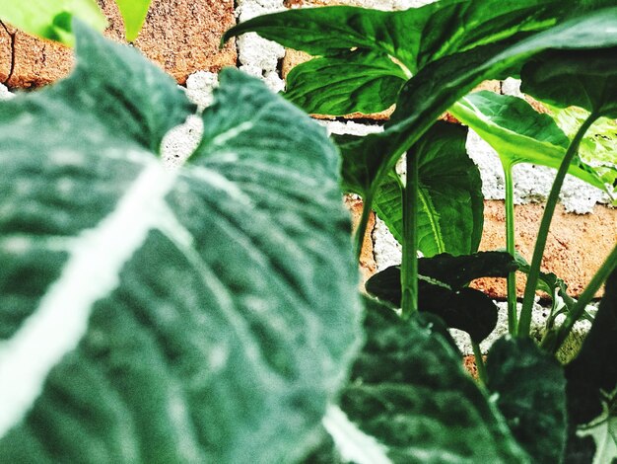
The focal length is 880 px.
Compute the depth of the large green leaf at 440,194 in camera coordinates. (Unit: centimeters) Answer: Approximately 57.6cm
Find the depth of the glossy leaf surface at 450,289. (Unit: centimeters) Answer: Approximately 47.6cm
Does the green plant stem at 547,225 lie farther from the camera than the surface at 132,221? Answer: Yes
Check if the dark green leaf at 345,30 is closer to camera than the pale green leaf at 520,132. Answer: Yes
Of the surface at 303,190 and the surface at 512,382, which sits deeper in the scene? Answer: The surface at 512,382
